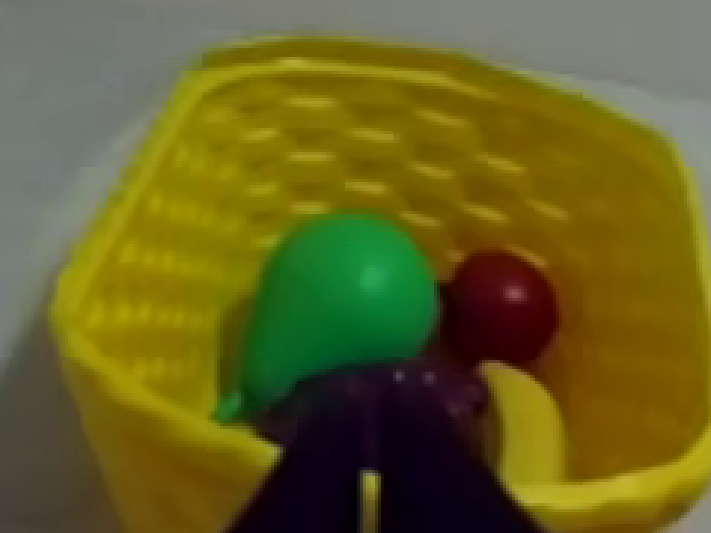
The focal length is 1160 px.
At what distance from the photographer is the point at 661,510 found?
0.274m

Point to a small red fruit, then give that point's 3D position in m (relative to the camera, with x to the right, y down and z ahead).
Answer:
(501, 305), at (0.056, 0.015, 0.443)

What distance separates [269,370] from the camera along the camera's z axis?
41.7 cm

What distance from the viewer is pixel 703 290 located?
34.2cm

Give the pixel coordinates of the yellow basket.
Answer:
(126, 340)

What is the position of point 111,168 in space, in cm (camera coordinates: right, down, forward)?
(-12.4, -4.9, 57.7)

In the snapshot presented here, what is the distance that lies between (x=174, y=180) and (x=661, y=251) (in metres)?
0.173

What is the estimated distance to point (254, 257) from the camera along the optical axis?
1.532 ft

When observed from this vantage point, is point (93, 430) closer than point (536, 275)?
Yes

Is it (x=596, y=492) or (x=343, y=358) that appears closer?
(x=596, y=492)

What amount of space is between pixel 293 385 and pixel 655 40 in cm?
39.9

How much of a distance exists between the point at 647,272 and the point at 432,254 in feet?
0.341

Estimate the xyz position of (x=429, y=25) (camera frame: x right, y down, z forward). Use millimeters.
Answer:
(47, -151, 713)

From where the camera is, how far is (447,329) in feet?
1.485

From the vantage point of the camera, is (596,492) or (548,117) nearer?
(596,492)

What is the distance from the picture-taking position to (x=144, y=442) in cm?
27.2

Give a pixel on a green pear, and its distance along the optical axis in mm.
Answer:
[343,305], 412 mm

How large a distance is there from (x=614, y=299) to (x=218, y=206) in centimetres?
15.4

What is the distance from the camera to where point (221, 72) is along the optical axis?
427 mm

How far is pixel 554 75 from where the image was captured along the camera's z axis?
717mm
